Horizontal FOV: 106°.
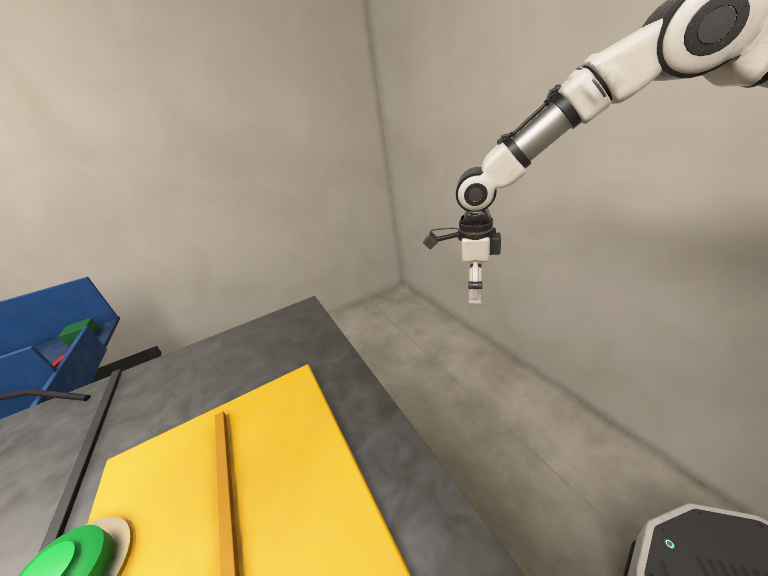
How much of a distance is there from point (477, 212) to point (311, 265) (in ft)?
6.03

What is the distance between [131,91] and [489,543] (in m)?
2.16

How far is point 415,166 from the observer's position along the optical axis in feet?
6.33

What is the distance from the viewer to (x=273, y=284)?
213.4cm

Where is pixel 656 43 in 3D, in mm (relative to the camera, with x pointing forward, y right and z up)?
(362, 338, 303)

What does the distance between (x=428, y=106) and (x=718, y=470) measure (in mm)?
1996

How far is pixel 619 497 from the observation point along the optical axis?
1098 millimetres

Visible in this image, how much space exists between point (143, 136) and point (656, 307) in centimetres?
240.1

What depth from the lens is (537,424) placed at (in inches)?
54.52

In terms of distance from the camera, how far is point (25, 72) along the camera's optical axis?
4.108 ft

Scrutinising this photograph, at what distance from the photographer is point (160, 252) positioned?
68.01 inches

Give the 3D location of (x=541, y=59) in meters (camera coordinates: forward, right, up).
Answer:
(1.049, 0.566, 0.821)

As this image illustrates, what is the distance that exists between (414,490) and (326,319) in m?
0.54

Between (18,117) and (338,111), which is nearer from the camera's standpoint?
(18,117)

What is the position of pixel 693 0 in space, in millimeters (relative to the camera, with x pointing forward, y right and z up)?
(331, 351, 326)

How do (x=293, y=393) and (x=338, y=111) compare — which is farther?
(x=338, y=111)

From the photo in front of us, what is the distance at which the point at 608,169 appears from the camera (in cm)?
99.4

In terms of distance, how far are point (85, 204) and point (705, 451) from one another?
2909mm

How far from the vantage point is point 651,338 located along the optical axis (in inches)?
42.14

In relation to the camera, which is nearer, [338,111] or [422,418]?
[422,418]

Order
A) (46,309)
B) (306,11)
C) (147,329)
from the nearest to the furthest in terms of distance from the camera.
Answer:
(46,309) → (306,11) → (147,329)

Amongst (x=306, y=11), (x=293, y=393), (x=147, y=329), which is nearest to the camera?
(x=293, y=393)

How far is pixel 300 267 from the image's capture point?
2186 mm
